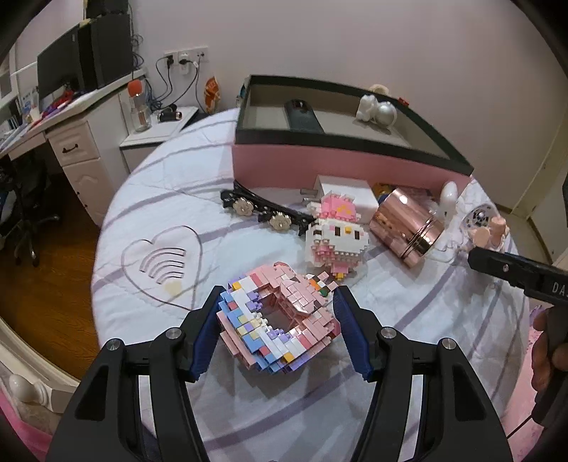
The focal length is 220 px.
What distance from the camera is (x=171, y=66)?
778mm

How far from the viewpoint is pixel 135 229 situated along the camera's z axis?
0.150 metres

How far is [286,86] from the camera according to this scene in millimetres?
308

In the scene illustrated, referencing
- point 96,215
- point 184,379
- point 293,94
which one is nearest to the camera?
point 184,379

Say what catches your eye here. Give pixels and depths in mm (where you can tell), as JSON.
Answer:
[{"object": "rose-gold canister", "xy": [405, 224], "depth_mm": 142}, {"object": "desk", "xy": [71, 117]}]

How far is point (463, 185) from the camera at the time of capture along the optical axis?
7.81 inches

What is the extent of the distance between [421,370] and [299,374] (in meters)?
0.067

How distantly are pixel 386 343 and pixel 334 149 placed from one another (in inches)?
5.86

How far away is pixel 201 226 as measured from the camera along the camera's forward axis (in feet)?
0.522

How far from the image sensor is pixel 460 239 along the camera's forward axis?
181 mm

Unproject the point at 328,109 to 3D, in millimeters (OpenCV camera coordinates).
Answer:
(88, -220, 339)

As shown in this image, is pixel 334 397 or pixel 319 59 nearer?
pixel 334 397

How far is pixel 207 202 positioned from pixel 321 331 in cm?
13.3

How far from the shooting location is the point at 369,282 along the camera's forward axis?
14.4 centimetres

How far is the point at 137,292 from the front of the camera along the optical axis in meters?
0.121

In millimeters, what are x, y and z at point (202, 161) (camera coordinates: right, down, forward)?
(-80, -76, 212)

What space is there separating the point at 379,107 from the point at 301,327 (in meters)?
0.358

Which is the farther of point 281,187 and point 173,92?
point 173,92
